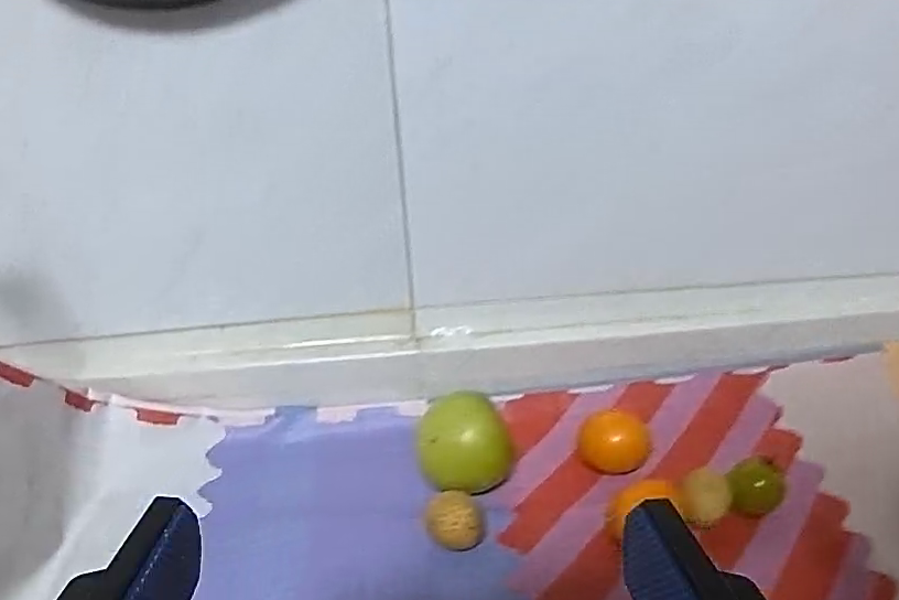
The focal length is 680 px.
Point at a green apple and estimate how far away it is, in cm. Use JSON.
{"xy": [464, 438], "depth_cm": 30.5}
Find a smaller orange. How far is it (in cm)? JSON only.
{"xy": [612, 438], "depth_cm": 31.6}
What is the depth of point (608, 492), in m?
0.315
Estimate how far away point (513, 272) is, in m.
0.358
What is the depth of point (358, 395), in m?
0.375
